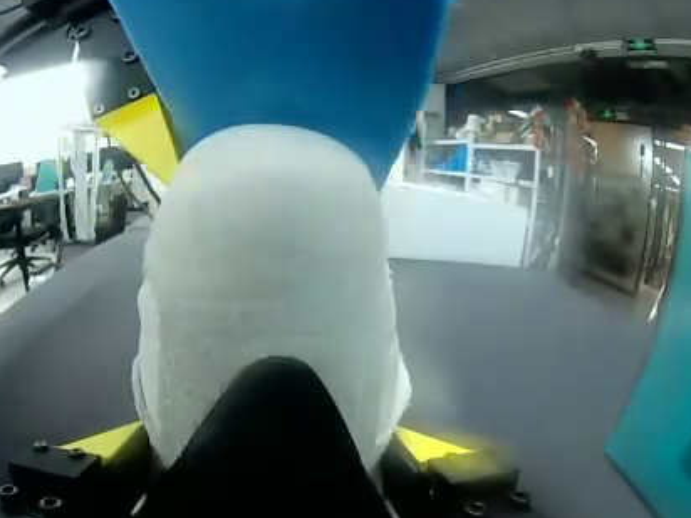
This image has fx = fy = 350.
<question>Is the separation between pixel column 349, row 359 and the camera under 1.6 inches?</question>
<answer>No.</answer>
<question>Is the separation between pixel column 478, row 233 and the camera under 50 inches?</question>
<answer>Yes.</answer>
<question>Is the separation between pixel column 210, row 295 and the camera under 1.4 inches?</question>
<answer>No.</answer>
